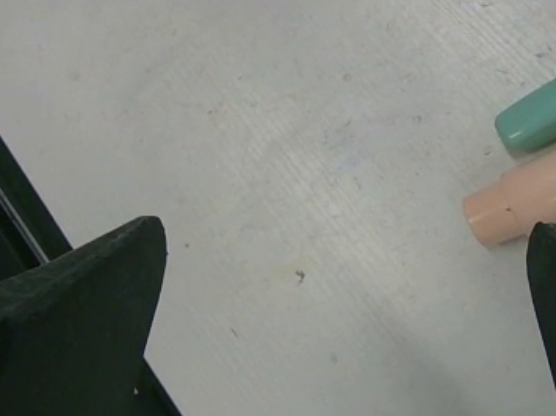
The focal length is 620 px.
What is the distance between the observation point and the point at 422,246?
0.983 feet

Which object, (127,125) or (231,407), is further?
(127,125)

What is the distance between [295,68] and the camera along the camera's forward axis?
12.77 inches

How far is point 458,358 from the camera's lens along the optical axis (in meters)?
0.29

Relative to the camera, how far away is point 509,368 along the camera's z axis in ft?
0.93

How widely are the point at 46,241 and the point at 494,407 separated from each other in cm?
27.7

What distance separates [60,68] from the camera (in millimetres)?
389

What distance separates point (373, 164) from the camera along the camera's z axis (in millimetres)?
309

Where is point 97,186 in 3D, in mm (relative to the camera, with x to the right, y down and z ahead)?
(-105, -13, 379)

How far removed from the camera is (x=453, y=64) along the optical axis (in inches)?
11.41

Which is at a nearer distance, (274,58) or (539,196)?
(539,196)

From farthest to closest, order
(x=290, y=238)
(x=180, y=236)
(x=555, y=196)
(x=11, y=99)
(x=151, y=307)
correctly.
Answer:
(x=11, y=99) → (x=180, y=236) → (x=290, y=238) → (x=555, y=196) → (x=151, y=307)

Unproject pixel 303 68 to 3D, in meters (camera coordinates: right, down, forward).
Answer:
(0.013, -0.074, 0.323)

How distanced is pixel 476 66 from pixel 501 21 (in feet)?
0.08

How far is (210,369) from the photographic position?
35.1 centimetres

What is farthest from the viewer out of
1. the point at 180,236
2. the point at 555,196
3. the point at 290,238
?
the point at 180,236

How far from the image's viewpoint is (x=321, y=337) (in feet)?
1.06

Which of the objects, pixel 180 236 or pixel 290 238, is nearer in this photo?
pixel 290 238

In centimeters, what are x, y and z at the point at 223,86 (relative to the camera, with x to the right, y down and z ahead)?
(-3.0, -6.7, 34.3)

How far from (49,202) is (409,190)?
22.3 cm

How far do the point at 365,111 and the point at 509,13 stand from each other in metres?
0.09

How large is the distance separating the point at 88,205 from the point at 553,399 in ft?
0.90

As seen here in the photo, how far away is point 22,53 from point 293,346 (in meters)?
0.25
